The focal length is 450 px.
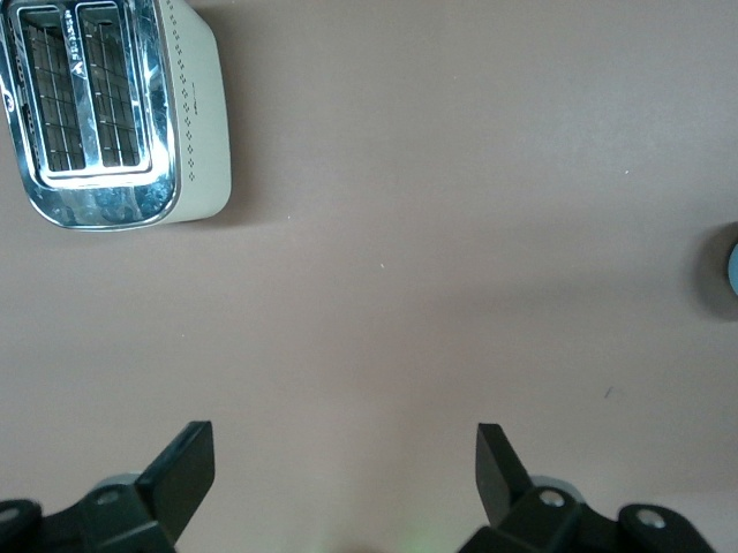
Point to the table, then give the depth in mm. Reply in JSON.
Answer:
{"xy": [345, 445], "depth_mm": 652}

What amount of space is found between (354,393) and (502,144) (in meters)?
0.393

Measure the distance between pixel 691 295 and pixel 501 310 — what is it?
262 mm

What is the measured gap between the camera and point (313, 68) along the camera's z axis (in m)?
0.559

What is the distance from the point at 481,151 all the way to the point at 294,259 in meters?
0.283

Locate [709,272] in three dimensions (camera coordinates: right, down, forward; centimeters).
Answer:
(45.8, -1.2, 60.1)

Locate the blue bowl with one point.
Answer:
[731,266]

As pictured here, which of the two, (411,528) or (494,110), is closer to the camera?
(494,110)

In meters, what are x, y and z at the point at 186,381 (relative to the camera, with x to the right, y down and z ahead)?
(-0.267, 0.144, 0.636)

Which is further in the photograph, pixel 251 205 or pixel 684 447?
pixel 684 447

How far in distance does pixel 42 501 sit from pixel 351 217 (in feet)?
2.090

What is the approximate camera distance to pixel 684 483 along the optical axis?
25.94 inches

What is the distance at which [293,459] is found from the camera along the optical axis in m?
0.657

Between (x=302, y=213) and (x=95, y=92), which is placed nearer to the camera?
(x=95, y=92)

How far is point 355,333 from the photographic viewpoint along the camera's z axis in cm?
62.1

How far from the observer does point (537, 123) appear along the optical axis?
1.866ft

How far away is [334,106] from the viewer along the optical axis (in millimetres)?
567

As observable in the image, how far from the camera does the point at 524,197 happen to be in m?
0.586

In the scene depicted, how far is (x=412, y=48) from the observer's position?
554mm
